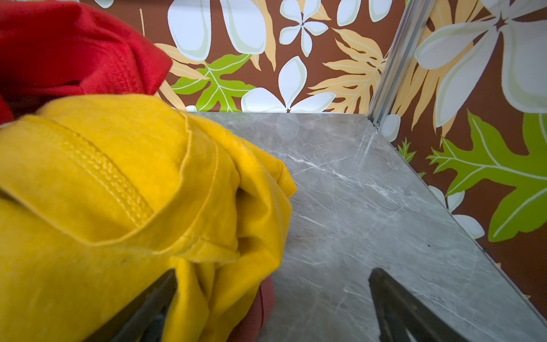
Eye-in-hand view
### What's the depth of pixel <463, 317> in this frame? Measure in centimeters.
17.1 cm.

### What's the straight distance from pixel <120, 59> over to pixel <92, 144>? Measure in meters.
0.056 m.

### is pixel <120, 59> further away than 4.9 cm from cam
Yes.

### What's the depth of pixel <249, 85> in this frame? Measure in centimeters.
44.2 cm.

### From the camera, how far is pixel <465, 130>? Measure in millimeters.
293 mm.

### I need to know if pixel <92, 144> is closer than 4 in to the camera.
Yes.

